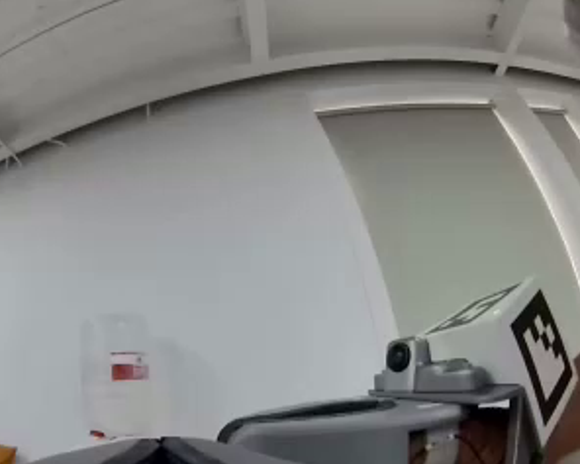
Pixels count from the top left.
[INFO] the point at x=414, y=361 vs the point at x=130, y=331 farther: The point at x=130, y=331
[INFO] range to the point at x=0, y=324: 102.8 cm
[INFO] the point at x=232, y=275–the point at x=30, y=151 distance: 190.9 cm
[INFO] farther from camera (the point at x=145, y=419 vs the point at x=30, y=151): The point at x=30, y=151
